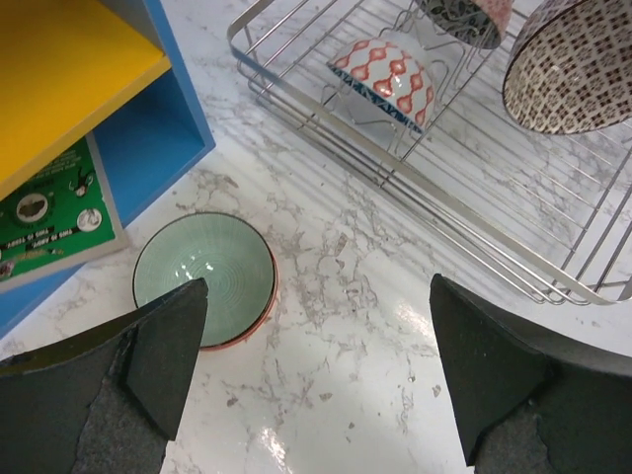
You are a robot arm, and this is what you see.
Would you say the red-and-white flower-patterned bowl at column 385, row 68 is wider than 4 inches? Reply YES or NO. NO
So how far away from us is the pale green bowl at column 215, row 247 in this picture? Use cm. 35.4 centimeters
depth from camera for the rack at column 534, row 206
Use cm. 42.9 centimeters
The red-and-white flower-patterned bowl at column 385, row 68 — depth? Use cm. 32.4 centimeters
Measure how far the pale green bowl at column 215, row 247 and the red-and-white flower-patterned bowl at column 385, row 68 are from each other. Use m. 0.215 meters
